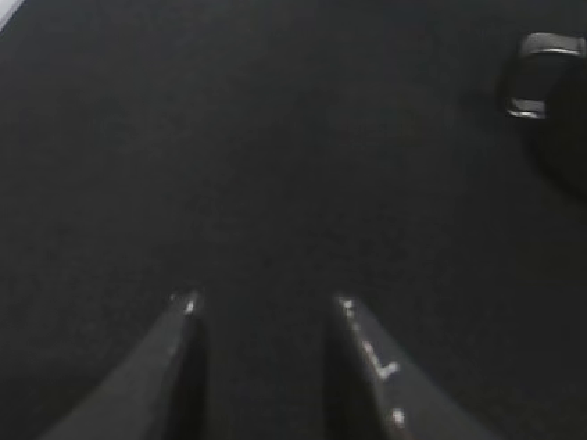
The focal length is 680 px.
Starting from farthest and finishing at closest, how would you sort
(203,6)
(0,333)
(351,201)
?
(203,6)
(351,201)
(0,333)

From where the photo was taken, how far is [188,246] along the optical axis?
1.094 ft

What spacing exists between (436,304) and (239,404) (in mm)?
103

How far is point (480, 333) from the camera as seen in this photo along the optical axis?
0.320 metres

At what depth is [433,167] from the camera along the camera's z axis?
38.0cm

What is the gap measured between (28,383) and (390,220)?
0.187 metres

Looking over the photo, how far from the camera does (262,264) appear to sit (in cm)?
33.1

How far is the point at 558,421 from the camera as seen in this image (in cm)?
30.0

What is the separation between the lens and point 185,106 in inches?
15.47

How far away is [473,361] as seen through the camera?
312mm

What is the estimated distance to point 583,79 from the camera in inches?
13.68

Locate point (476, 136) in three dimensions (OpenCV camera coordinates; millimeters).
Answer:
(105, -48, 397)

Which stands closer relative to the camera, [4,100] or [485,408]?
[485,408]

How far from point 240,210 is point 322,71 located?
122mm

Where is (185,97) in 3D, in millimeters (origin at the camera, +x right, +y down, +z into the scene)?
(-64, -72, 397)

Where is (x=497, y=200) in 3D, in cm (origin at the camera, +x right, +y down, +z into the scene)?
(10.7, -1.1, 37.0)

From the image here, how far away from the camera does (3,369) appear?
11.35 inches

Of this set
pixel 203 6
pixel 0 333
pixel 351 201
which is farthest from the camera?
pixel 203 6

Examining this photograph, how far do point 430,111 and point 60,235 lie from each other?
0.222 meters

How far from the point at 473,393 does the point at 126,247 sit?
17.0 centimetres

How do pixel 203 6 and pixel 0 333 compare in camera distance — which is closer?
pixel 0 333

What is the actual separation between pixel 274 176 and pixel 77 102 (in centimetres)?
12.6
